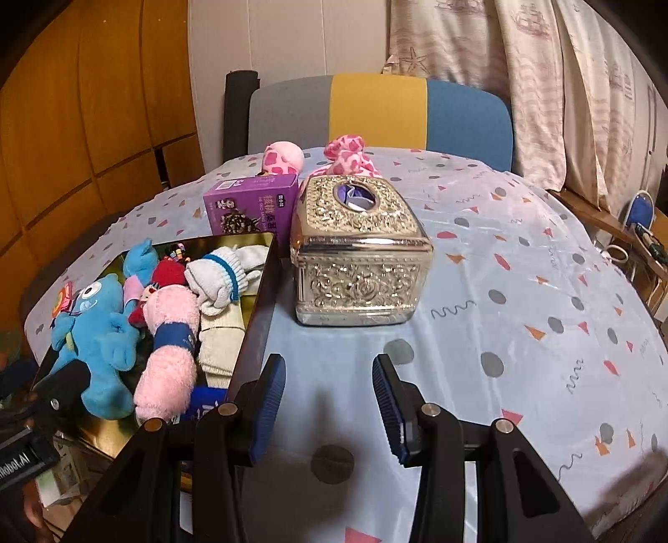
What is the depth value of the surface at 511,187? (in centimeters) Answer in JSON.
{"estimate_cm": 49.3}
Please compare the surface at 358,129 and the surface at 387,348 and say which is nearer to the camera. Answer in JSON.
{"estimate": "surface at 387,348"}
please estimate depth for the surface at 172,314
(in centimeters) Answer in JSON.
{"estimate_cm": 18.9}
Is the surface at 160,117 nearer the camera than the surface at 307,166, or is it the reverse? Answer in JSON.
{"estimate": "surface at 307,166"}
